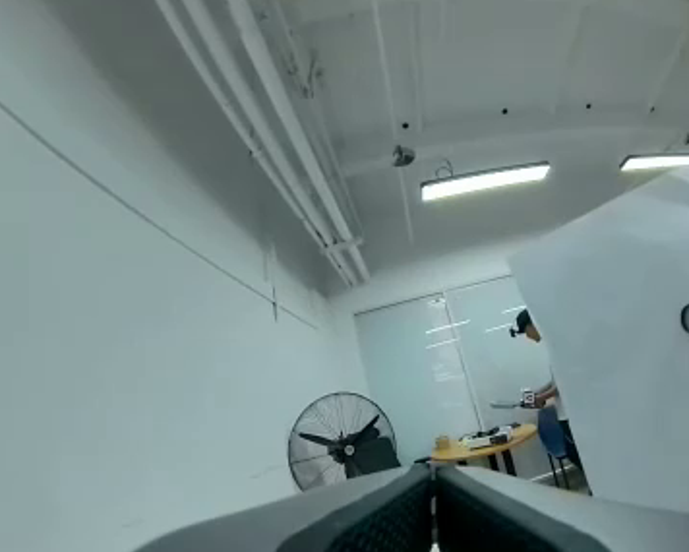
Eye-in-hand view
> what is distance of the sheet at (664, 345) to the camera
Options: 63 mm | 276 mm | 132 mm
132 mm
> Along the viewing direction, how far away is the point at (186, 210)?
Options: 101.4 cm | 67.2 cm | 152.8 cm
152.8 cm
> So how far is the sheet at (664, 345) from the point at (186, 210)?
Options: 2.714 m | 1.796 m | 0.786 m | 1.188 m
1.796 m
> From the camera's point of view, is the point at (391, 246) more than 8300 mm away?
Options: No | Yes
No
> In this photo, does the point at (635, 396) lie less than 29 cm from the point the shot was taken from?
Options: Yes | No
Yes
